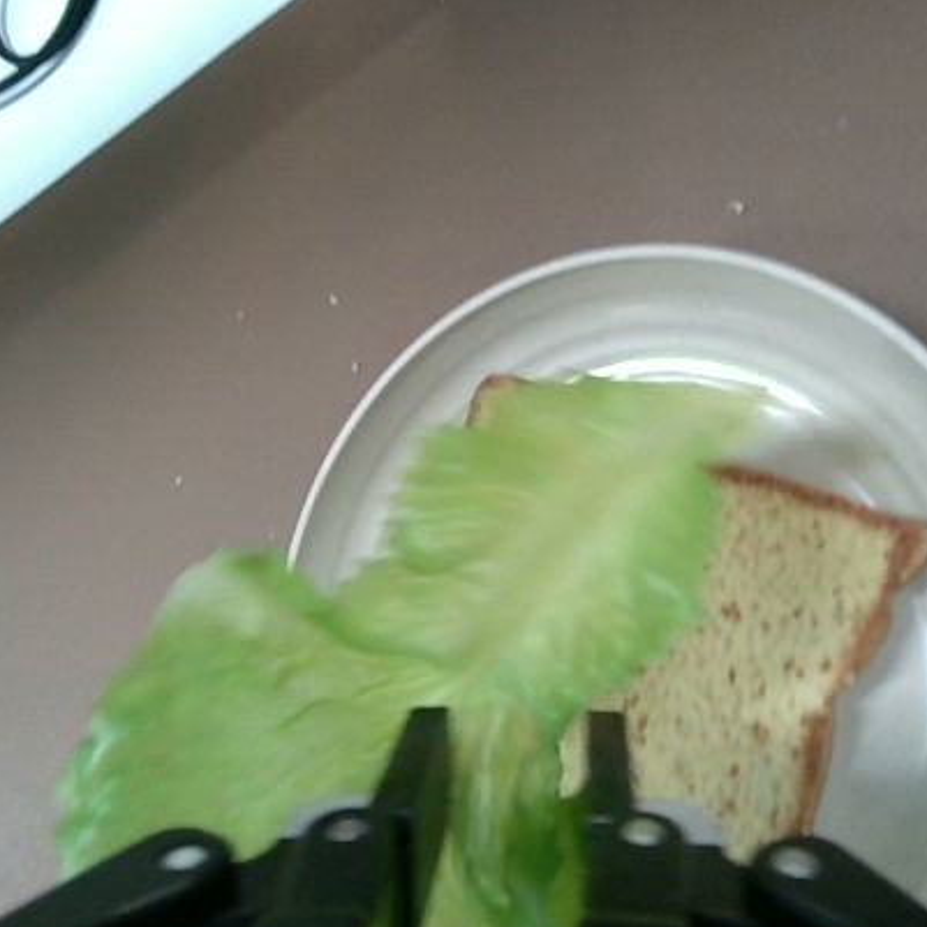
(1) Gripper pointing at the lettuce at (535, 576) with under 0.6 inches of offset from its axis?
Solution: Nope
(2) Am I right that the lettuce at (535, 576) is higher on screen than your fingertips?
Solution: Yep
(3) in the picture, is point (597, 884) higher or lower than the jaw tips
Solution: Lower
